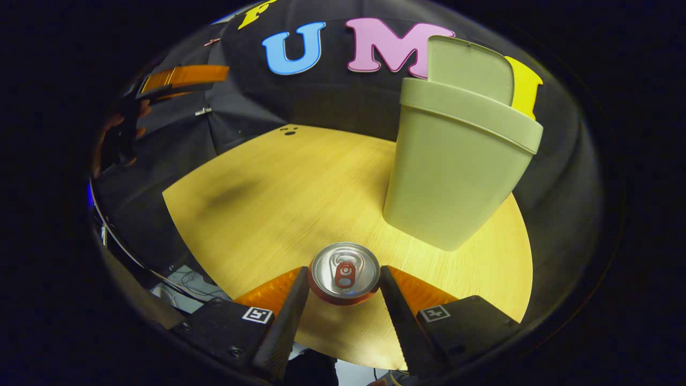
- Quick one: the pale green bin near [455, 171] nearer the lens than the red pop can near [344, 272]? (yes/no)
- no
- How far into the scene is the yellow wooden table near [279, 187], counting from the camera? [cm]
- Close to 40.9 centimetres.
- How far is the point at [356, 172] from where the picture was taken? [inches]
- 18.3 inches, roughly.
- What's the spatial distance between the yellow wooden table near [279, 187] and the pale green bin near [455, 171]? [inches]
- I'd say 14.9 inches.
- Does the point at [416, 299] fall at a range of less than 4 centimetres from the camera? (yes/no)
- no
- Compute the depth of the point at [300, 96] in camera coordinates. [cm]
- It's about 60.4 centimetres away.
